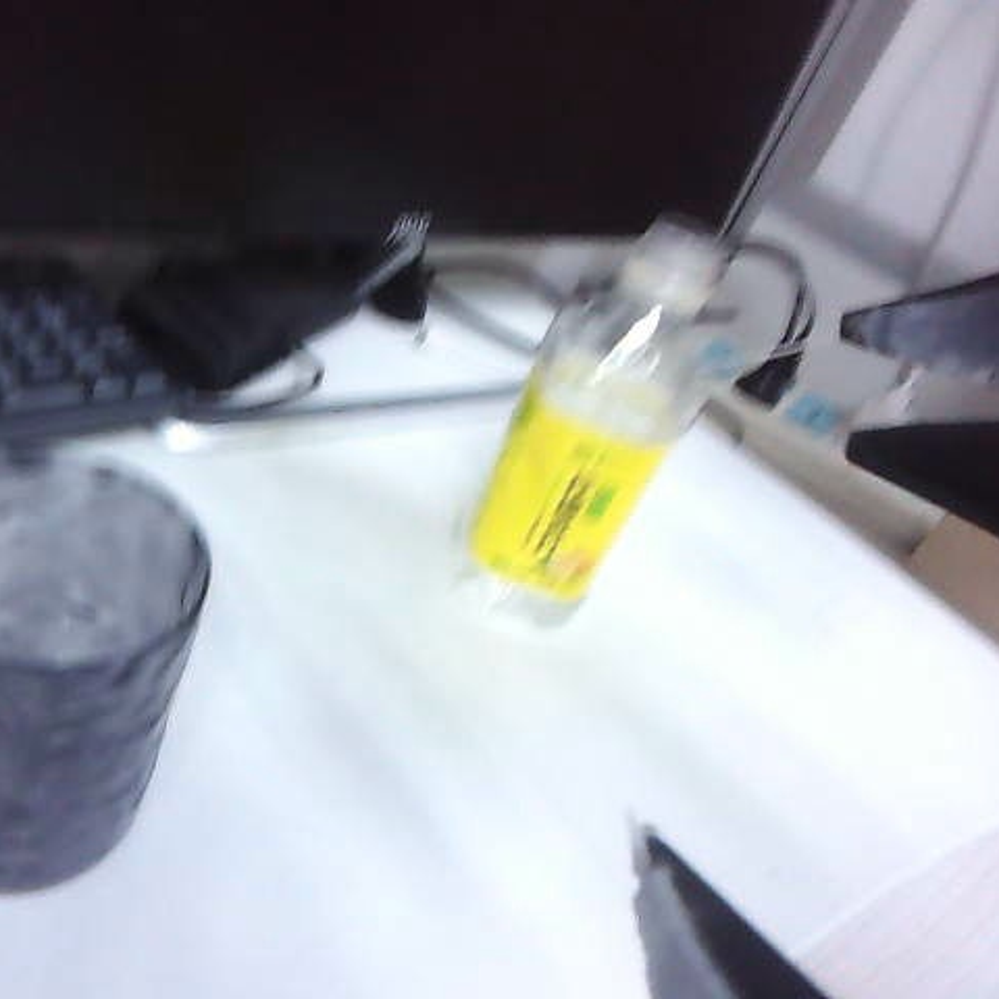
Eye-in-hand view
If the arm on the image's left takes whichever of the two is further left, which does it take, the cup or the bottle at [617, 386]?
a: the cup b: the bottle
a
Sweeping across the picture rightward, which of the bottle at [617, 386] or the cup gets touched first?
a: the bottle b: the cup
b
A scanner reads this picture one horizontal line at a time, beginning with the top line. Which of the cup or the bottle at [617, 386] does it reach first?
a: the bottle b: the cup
a
